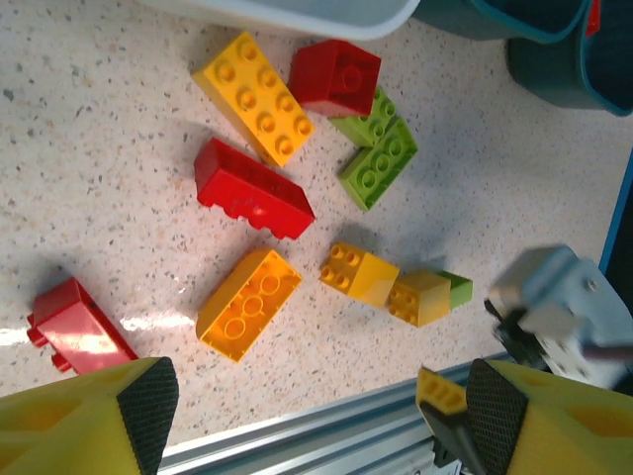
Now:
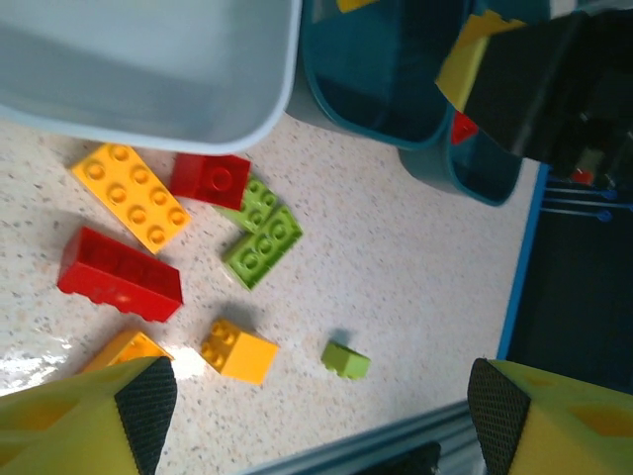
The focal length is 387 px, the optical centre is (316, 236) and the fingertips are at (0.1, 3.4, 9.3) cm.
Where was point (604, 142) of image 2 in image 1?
out of view
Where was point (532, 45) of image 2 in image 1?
out of view
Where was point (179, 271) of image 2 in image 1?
[302, 188]
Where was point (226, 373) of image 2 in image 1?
[352, 295]
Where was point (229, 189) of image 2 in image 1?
[359, 91]
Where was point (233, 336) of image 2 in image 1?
[358, 257]
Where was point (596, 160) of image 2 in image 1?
out of view
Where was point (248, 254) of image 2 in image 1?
[366, 171]
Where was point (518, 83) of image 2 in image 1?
out of view
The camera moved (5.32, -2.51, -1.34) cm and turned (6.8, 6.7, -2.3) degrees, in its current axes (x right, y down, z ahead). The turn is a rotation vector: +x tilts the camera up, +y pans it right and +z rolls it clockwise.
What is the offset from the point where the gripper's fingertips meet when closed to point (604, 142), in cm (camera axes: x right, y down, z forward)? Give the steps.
Match in image 1: out of view, so can't triangulate
Depth by eye: about 14.9 cm
Right of the camera: about 11.3 cm
Down from the camera: about -3.7 cm
Offset = (right, down, depth) - fingertips = (11.3, -3.7, 14.9) - (0.1, 3.4, 9.3) = (11.2, -7.1, 5.6) cm
Between the fingers? no
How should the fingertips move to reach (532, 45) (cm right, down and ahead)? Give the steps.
Match in image 1: out of view, so can't triangulate
Depth by eye: about 16.7 cm
Right of the camera: about 9.5 cm
Down from the camera: about -8.4 cm
Offset = (right, down, depth) - fingertips = (9.5, -8.4, 16.7) - (0.1, 3.4, 9.3) = (9.4, -11.8, 7.4) cm
Between the fingers? no
